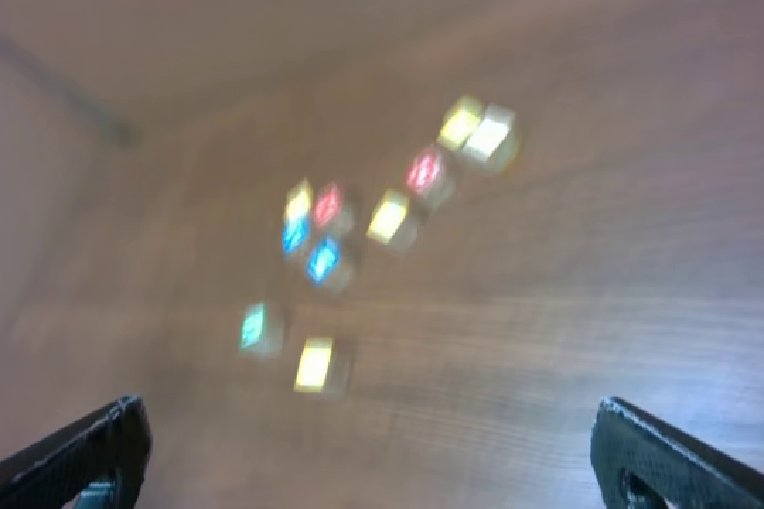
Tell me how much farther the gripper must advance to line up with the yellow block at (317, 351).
About 9.4 in, forward only.
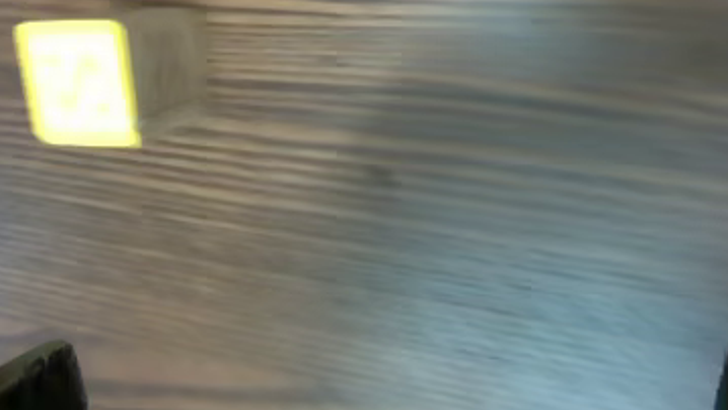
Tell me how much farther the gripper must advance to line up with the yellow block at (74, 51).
About 2.8 in, forward only.
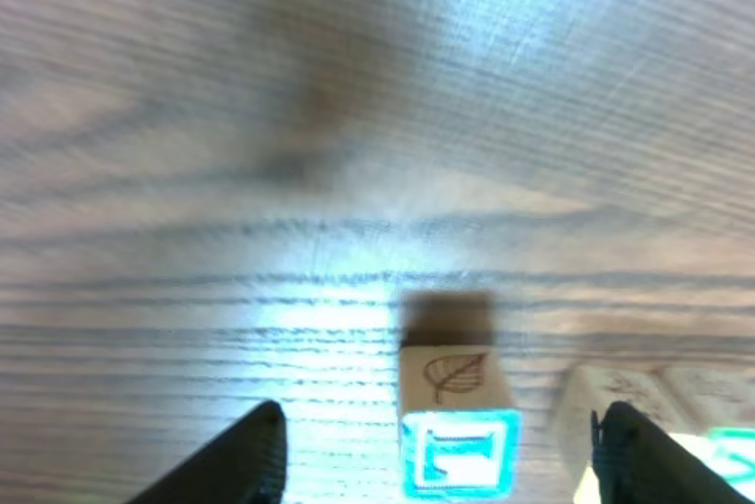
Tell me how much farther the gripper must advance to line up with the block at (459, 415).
About 1.0 in, forward only.
